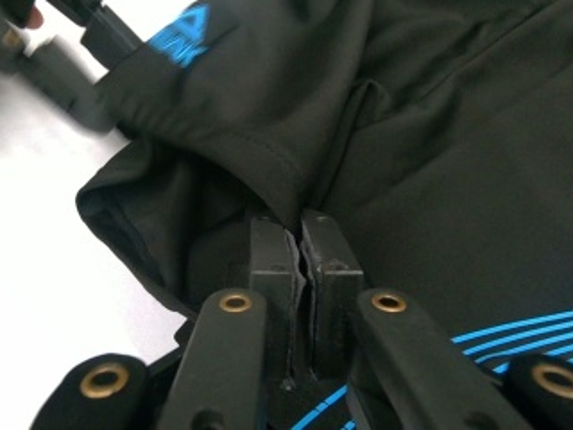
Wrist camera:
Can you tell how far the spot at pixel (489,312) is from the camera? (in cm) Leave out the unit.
14.2
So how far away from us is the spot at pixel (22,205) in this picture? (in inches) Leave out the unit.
6.9
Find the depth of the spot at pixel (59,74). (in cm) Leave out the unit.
16.7
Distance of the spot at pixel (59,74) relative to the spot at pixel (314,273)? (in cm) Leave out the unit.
15.6
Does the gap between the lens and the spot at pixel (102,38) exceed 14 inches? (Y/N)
N
